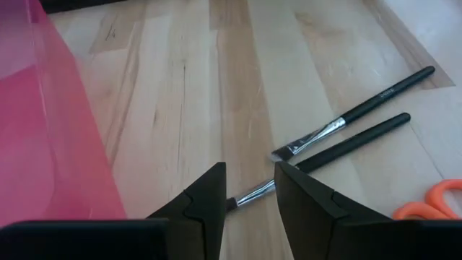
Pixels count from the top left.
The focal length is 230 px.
Prompt: Taking leftward in the camera view as positive, is the sideways position of the orange-handled scissors minus that of the gripper positive or negative?
Response: Negative.

Prompt: If this photo were printed and then turned round through a full circle, which side would the orange-handled scissors be on, right or left?
Response: Right.

